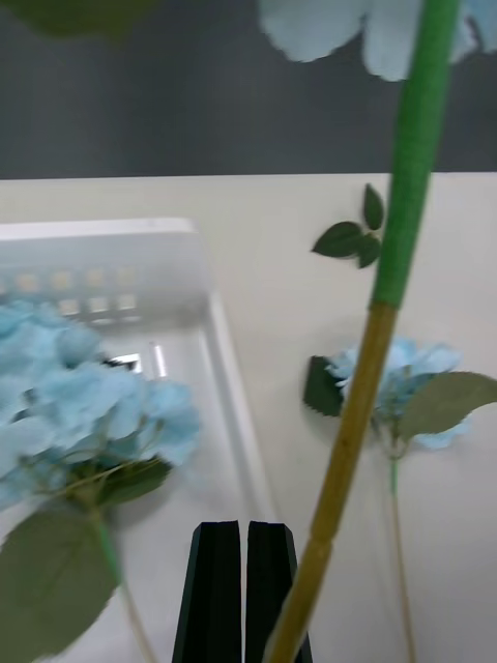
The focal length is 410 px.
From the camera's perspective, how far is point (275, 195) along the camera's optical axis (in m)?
0.53

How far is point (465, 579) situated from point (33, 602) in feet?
1.22

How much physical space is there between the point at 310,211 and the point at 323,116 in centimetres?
13.1

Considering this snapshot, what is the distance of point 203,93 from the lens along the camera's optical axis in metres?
0.47

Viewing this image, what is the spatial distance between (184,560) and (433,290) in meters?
0.43

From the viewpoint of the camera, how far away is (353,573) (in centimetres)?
35.7

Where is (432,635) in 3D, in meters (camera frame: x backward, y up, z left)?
(-0.352, -0.266, -0.163)

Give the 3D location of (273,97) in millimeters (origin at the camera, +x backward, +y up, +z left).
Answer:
(-500, 290, -34)

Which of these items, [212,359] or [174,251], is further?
[212,359]

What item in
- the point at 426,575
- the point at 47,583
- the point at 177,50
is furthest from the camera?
the point at 177,50

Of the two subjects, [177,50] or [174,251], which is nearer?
[174,251]

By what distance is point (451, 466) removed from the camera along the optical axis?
426mm

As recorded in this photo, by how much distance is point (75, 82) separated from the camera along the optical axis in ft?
1.41

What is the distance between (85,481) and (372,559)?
26.5 cm

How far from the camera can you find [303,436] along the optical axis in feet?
1.31

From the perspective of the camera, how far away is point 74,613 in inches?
11.19

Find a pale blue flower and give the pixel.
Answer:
(332, 21)

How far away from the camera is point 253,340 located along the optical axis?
43.1 centimetres
